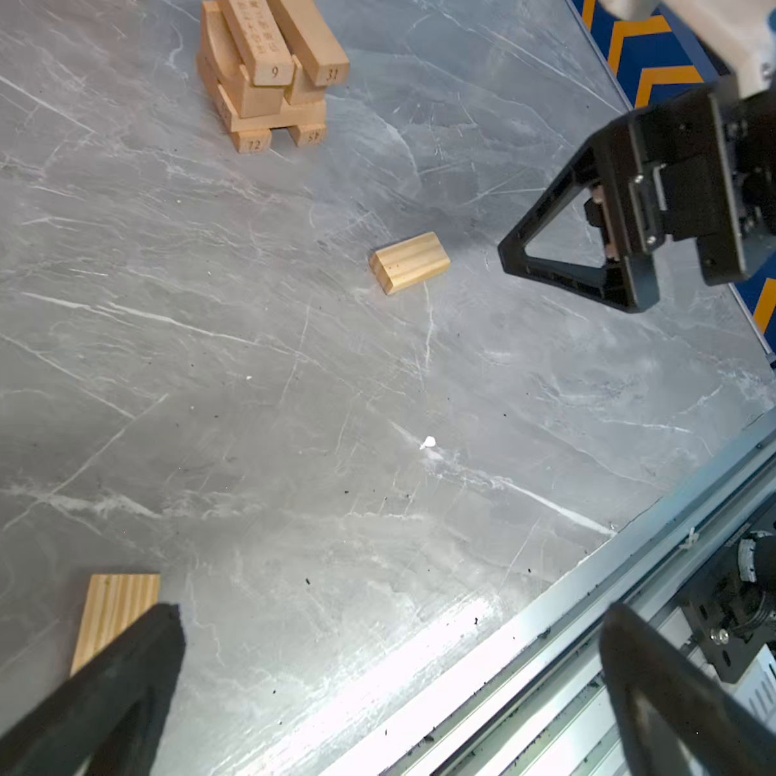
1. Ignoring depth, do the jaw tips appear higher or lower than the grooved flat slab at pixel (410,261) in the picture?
lower
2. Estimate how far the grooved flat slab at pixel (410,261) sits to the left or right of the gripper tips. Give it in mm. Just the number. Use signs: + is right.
+18
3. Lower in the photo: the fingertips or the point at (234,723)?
the point at (234,723)
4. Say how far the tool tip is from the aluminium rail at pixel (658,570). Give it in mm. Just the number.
356
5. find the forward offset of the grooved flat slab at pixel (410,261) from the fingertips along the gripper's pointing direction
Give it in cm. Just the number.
27.3
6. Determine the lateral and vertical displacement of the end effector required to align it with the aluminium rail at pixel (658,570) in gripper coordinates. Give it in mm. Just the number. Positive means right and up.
[+222, -204]
